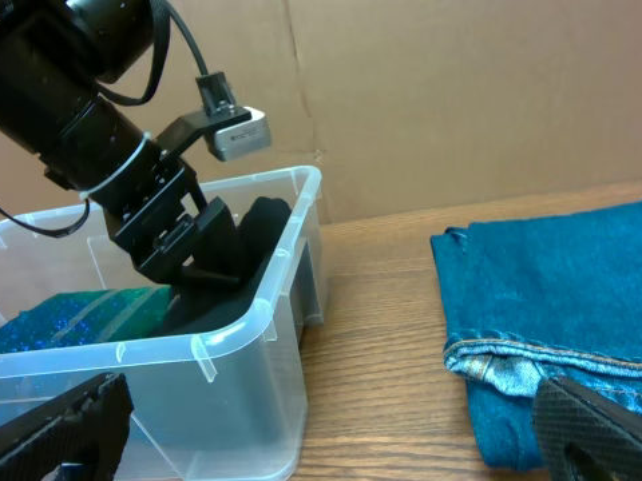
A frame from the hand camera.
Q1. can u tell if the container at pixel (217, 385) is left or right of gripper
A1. left

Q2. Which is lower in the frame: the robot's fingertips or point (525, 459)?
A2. point (525, 459)

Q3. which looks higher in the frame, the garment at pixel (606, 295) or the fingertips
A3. the garment at pixel (606, 295)

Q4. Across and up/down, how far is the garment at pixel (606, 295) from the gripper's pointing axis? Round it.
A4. right 0.20 m, down 0.10 m

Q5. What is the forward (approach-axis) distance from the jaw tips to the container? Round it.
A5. 0.10 m

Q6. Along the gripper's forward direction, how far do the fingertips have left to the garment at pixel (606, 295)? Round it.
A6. 0.20 m

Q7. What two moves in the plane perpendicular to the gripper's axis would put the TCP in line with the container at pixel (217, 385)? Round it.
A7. left 0.06 m, down 0.09 m

